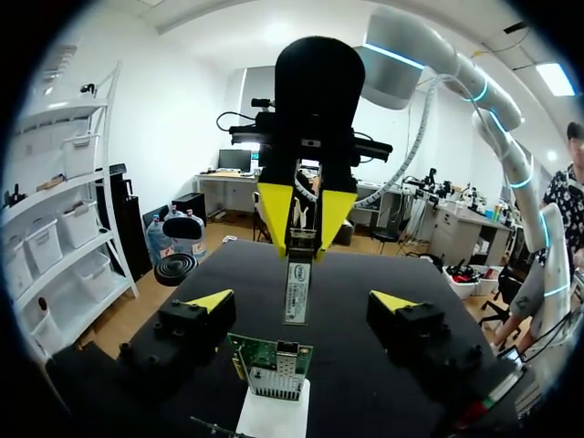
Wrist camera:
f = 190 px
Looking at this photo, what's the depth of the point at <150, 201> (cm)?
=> 167.1 centimeters
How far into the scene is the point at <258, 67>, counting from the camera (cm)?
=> 241.3 centimeters
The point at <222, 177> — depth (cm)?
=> 235.2 centimeters
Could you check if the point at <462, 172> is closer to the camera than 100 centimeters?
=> no
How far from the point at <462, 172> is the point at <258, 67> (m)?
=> 3.899 meters
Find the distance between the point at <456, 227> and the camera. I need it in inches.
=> 52.8 inches
